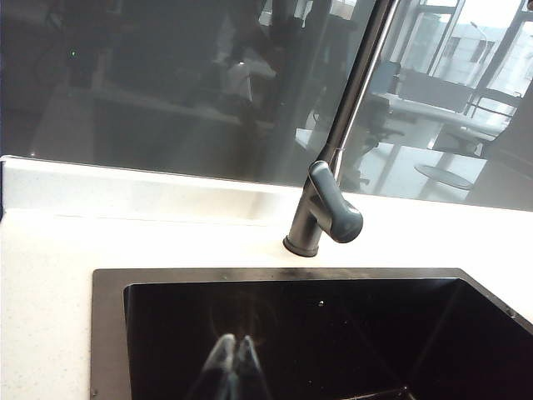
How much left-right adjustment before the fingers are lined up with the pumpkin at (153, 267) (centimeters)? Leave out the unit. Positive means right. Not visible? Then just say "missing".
missing
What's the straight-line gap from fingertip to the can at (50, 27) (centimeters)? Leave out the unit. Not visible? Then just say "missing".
missing
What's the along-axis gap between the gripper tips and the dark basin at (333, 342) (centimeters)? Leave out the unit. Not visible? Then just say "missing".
27.4
